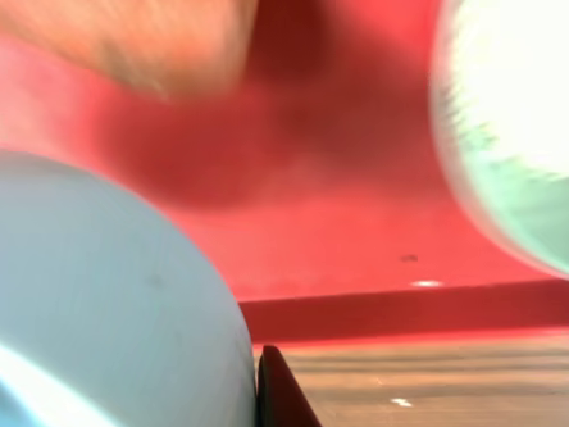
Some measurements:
(1) how far away is the spot at (144, 241) from the camera in this shot
Use m. Return JSON.
Solution: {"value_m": 0.068}
(2) For this image, determine the depth of the spot at (427, 228). Use m. Return JSON.
Solution: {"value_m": 0.148}
(3) How far is the spot at (95, 268) from me, looking through this camera (m)? Return JSON.
Solution: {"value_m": 0.057}
(4) Between the spot at (342, 368) and the spot at (460, 312), which is nearer the lens? Return JSON.
Solution: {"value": "spot at (460, 312)"}
(5) Tell me the distance from the viewpoint to the spot at (503, 419). Use m. Return JSON.
Solution: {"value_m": 0.214}
(6) Quick one: depth of the spot at (250, 280) (m)? Return JSON.
Solution: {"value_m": 0.164}
